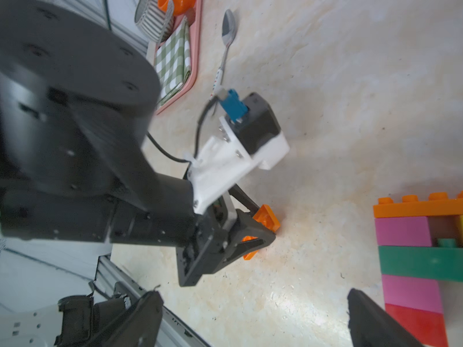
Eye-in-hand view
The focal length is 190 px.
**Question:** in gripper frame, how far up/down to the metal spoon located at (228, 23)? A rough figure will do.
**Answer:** Up: 17 centimeters

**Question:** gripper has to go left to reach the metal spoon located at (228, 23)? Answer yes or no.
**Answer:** Yes

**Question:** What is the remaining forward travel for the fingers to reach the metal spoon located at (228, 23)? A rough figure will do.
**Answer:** Around 37 centimeters

